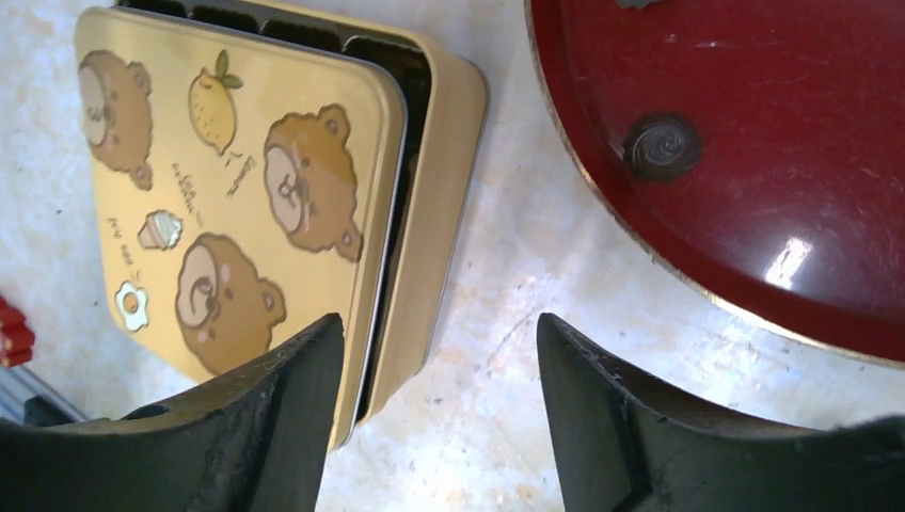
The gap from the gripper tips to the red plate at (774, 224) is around 5.6 in.
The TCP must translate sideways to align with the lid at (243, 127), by 3.3 in left.
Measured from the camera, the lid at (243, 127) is 7.7 in away.
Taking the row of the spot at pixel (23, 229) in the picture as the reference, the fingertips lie below it.
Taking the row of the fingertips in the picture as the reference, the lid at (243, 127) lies above it.
